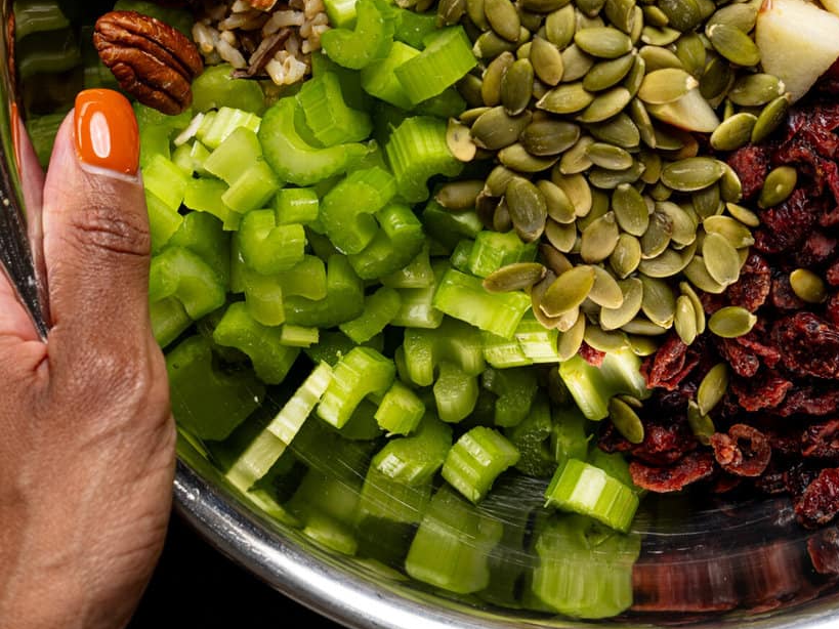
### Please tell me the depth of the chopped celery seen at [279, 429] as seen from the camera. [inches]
19.4 inches

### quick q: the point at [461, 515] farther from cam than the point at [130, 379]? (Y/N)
Y

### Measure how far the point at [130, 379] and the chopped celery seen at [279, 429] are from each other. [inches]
2.7 inches

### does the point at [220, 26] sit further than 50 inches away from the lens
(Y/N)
N

